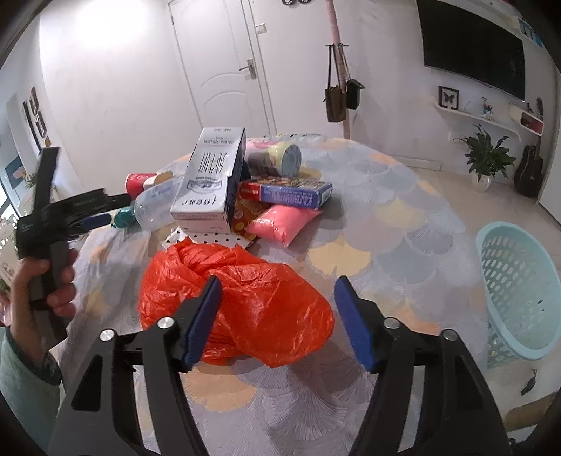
1. Of the two, the grey milk carton at (210,175) and the crumpled orange plastic bag at (238,298), which one is farther back?
grey milk carton
2. At what distance from the camera does the blue-red box at (286,193) appear? Report lengths in inches.
8.1
3. distance from camera to the door at (224,70)? Report lengths in inches.
59.2
4. I'm checking: the pink packet at (282,223) further than 13 inches from the camera? Reply YES or NO.
NO
5. Can you tell how far the scale-patterned cloth at (396,225) is from the camera? Report lengths in inches.
8.1
6. Depth to the spot at (355,58), please. Report lengths in inches.
45.3
